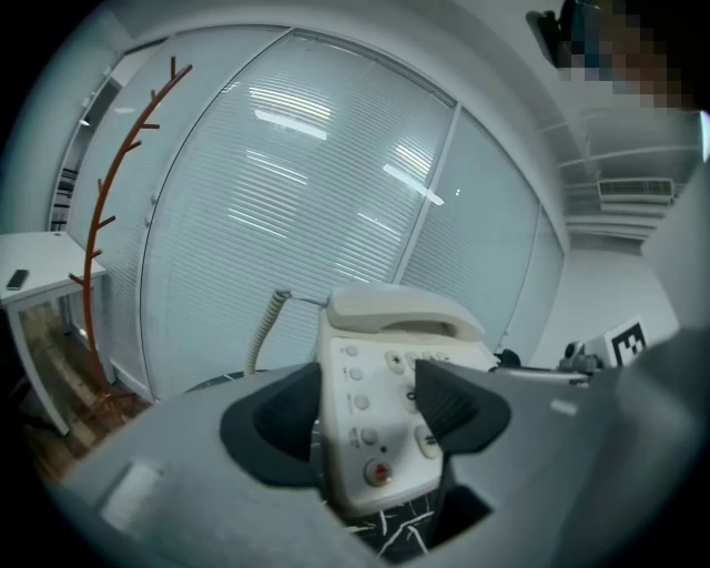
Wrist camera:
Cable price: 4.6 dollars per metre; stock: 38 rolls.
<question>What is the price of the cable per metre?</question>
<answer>4.6 dollars</answer>
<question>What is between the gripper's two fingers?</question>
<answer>A white corded telephone</answer>
<question>How far is the surface at (366, 274) from me, looking through this camera?</question>
<answer>643 mm</answer>
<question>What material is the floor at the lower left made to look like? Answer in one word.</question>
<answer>Wood</answer>
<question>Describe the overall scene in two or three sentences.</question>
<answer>A wide fisheye view shows an indoor room with large glass partitions and horizontal blinds, with ceiling lights reflected in the glass. In the foreground, a gripper with dark fingers is at a pale push-button device with a handset and coiled cord. A reddish-brown stand with pegs and a white table are on the left.</answer>
<question>Please compute the straight-line distance between the surface at (401, 161) and the point at (377, 384).</question>
<answer>766 mm</answer>
